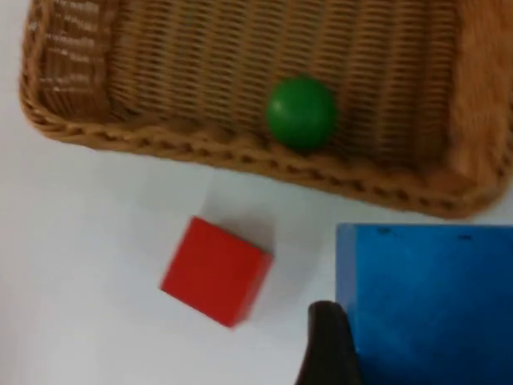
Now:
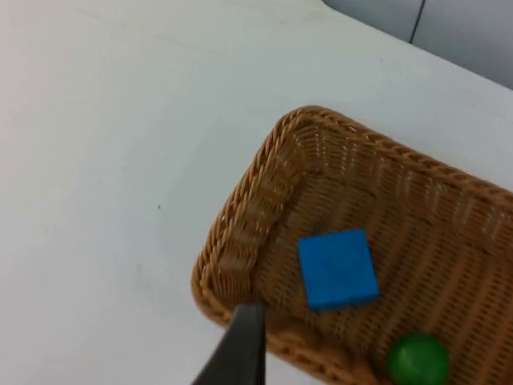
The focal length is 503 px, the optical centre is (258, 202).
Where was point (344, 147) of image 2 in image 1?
out of view
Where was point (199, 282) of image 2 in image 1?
[27, 102]
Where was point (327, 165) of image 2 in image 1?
out of view
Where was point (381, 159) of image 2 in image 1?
out of view
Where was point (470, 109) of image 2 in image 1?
out of view
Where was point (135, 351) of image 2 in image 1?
[11, 211]
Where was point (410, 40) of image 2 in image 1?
out of view
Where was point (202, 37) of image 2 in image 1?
out of view
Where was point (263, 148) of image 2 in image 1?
out of view
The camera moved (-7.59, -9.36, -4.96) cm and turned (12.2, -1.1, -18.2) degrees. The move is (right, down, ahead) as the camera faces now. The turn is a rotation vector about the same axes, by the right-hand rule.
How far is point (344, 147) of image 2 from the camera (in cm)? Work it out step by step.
Match in image 1: out of view, so can't triangulate
Depth: about 41.8 cm
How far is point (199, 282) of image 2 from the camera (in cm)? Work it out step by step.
Match in image 1: (27, 102)
Lens distortion: small
With the camera's turn undone = (27, 102) rotated by (-12.2, 1.1, 18.2) degrees = (70, 146)
Parallax in y = 146 - 282 = -136 px
Pixels from centre = 146 - 202 = -56 px
Depth = (focal length * move down - pixels from centre * move ahead) / parallax = (503 * (-9.36) - (-56) * (-4.96)) / (-136) = (-4708.08 - 277.76) / (-136) = -4985.84 / (-136) = 36.7 cm
